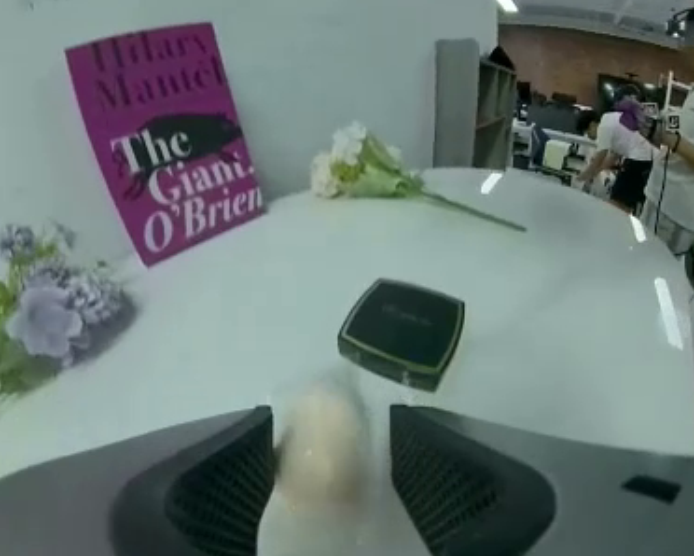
Query: For the spot at (495, 413) and the magenta book, which is farther from the camera? It may not be in the frame, in which case answer 'null'.
Result: magenta book
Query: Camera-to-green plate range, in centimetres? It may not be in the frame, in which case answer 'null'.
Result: null
Query: Give a pixel on the white worktop, and its distance along the optical axis in centimetres. It may not be in the frame, in which case answer 'null'.
Result: (581, 293), 19.1 cm
Query: Please tell me the depth of the spot at (103, 206) as seen from the camera. Measure in centimetres.
Result: 24.3
